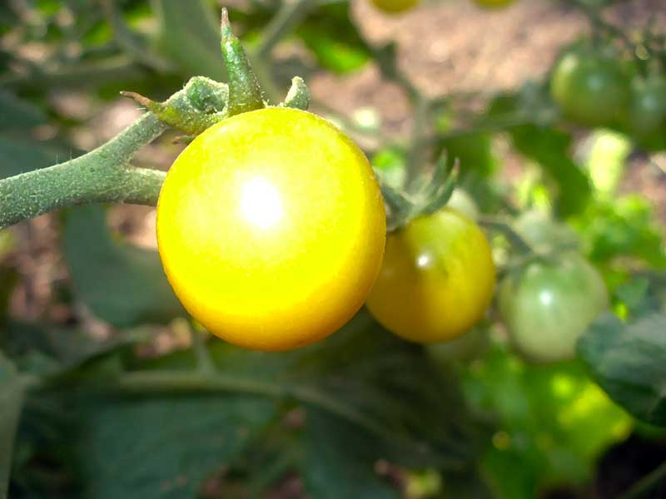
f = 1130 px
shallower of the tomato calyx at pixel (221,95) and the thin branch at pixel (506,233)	tomato calyx
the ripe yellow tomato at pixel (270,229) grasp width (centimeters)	2.4
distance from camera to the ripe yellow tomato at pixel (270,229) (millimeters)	111
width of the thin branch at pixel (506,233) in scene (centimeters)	0.2
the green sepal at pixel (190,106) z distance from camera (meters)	0.120
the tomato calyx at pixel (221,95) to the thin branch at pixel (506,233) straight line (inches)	2.8
